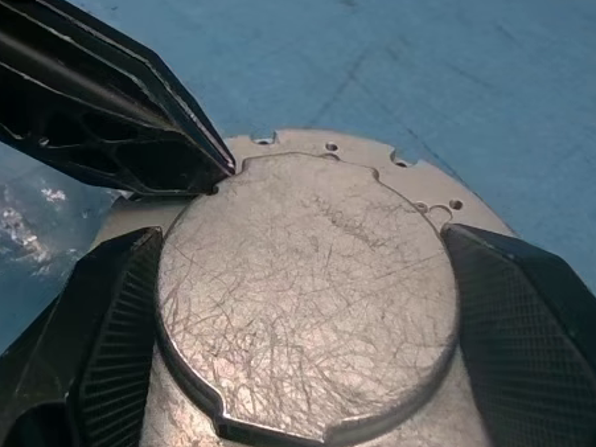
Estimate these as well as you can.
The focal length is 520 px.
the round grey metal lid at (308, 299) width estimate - 6 centimeters
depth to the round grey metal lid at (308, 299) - 9 centimeters
